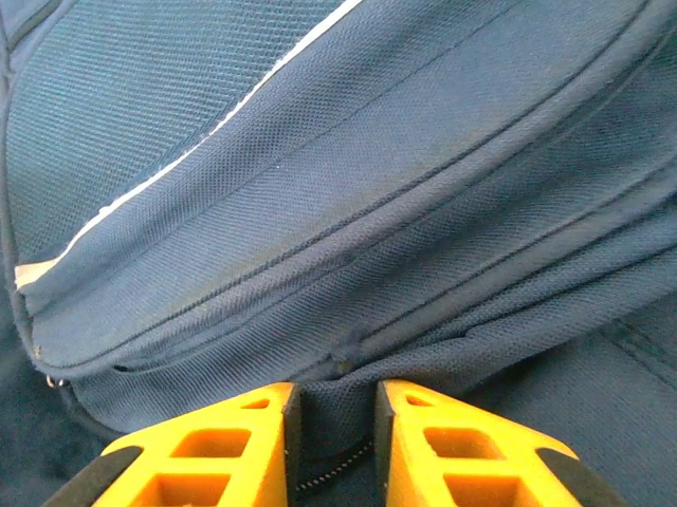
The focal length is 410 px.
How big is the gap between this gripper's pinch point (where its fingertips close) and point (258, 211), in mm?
49

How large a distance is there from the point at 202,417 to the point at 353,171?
0.055 m

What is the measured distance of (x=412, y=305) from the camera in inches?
3.45

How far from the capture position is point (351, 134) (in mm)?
90

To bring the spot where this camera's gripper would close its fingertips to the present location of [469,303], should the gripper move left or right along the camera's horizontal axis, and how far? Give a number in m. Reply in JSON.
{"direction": "right", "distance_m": 0.026}

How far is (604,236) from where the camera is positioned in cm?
8.1

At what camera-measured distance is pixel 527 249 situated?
8.4 centimetres

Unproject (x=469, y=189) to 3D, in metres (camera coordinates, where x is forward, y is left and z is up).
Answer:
(0.083, -0.026, 0.013)

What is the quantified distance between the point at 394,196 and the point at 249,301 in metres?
0.039

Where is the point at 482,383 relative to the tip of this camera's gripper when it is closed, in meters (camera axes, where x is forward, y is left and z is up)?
(0.003, -0.032, 0.005)

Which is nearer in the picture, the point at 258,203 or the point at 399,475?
the point at 399,475

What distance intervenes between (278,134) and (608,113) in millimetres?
68

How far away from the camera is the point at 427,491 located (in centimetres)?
5.3

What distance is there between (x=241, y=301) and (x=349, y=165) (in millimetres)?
38

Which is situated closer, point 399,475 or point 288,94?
point 399,475

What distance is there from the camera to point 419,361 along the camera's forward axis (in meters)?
0.085

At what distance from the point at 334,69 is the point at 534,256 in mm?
57

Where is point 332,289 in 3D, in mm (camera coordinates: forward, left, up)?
(88, 2, -8)

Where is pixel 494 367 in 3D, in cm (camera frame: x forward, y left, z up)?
(8.5, -3.2, -2.4)

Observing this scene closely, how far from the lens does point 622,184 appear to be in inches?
3.13

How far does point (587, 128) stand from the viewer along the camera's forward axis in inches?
3.17

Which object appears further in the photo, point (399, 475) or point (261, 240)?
point (261, 240)

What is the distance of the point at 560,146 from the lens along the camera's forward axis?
3.18 inches

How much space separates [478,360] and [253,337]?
49 millimetres
